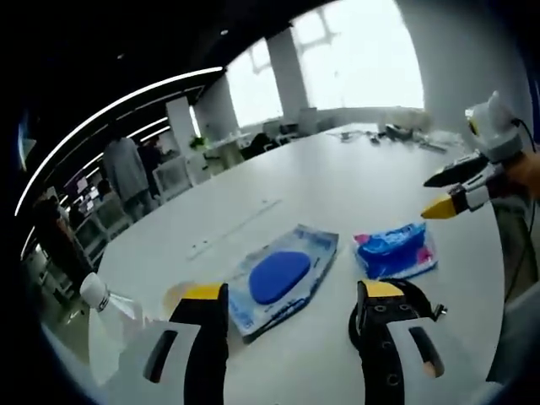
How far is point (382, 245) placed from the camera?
250mm

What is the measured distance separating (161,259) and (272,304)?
34.6 cm

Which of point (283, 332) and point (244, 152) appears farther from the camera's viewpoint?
point (244, 152)

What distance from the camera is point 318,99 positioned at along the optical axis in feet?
7.68

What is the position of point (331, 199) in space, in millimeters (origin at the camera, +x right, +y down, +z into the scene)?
(110, -22, 446)

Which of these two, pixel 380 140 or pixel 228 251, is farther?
pixel 380 140

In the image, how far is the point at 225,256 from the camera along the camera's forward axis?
343mm

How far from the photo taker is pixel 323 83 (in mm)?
2124

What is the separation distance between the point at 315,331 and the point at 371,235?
7.42 inches

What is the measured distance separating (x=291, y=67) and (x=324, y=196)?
9.511 feet

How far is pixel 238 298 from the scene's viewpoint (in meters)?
0.24

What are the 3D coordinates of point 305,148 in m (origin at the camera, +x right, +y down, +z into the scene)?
(0.105, -0.352, 1.006)

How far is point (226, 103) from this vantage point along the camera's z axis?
391.9cm

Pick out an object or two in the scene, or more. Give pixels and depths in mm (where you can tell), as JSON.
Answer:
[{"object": "tall windows", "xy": [354, 59]}, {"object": "clear pouch", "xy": [391, 253]}, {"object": "white table", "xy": [337, 186], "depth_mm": 500}]

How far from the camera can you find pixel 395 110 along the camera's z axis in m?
1.12

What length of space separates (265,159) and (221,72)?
439.7 centimetres

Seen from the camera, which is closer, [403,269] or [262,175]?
[403,269]

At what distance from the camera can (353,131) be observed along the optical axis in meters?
1.23
